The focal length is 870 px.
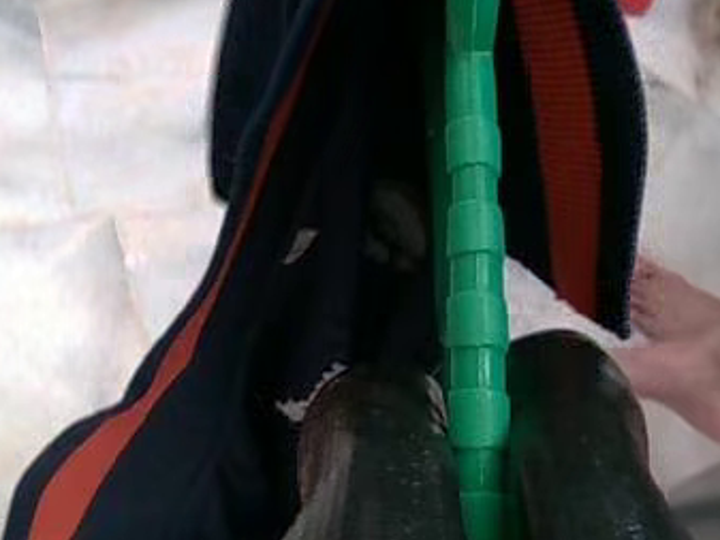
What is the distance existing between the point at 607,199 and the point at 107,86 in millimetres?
952

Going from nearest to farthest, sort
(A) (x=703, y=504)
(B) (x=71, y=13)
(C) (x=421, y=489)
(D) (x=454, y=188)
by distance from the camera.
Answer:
(C) (x=421, y=489) → (D) (x=454, y=188) → (A) (x=703, y=504) → (B) (x=71, y=13)

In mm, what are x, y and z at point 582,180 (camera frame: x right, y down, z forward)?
(28, -11, 108)

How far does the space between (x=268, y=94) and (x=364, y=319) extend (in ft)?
0.16

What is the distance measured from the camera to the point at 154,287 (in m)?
0.88

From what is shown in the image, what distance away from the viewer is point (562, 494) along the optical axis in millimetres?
65

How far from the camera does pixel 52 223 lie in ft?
2.92

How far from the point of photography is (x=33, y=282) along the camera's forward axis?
85.2cm

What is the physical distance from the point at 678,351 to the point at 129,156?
597mm

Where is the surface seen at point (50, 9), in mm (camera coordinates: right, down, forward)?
(-353, -295, 1023)

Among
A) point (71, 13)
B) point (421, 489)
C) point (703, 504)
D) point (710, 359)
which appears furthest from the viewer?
point (71, 13)

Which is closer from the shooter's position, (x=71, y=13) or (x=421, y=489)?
(x=421, y=489)

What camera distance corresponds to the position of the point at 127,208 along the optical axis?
91.4 centimetres

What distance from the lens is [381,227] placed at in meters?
0.15

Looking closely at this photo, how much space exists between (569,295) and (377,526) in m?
0.07

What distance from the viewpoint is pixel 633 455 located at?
0.230 feet

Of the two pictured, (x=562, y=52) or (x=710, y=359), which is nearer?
(x=562, y=52)

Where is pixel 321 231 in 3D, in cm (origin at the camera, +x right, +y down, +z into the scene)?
(-0.7, -0.6, 15.0)

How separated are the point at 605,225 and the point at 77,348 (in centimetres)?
78.3

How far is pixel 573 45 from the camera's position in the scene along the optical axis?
10.1 centimetres

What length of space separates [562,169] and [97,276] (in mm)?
811

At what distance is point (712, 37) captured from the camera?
1.27 metres

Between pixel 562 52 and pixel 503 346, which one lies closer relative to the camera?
pixel 503 346
